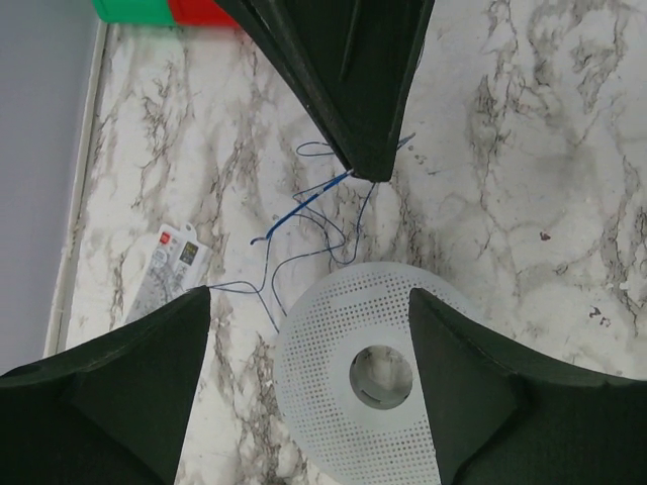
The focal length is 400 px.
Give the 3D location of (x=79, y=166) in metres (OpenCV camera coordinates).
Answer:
(-0.347, -0.114, 0.551)

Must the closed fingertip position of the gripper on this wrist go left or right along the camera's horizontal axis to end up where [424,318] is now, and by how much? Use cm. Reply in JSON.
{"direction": "right", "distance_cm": 3.7}

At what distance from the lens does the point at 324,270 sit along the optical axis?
432 mm

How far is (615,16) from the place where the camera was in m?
0.366

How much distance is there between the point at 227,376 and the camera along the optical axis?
0.456 metres

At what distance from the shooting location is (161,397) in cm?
10.3

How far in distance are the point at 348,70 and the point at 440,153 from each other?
297 millimetres

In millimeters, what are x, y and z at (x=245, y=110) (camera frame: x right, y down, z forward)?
(-99, -165, 477)

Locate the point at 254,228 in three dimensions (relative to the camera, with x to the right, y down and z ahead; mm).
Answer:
(-84, -22, 461)

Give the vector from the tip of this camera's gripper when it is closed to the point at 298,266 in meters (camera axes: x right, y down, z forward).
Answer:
(-0.024, 0.002, 0.292)

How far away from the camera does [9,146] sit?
0.479 m

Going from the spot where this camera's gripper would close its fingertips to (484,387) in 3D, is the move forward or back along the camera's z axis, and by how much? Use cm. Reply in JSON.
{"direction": "back", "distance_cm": 7.0}

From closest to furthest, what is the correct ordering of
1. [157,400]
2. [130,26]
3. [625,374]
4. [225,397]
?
[157,400], [625,374], [225,397], [130,26]

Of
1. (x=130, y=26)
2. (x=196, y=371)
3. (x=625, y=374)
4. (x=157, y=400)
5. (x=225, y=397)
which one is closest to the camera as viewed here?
(x=157, y=400)

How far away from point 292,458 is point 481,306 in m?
0.257

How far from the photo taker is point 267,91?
0.469 meters

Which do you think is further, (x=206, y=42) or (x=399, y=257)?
(x=206, y=42)

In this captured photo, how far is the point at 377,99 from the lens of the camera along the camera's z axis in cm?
13.4

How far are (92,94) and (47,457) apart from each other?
2.040ft

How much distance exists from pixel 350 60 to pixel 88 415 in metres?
0.120

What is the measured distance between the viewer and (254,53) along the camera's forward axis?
47.9cm

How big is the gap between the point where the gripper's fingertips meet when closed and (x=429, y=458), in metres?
0.249

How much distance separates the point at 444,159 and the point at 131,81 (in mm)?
428

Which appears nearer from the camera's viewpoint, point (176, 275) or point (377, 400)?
point (377, 400)

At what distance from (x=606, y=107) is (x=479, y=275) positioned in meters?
0.192

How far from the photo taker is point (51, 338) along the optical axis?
54.6cm
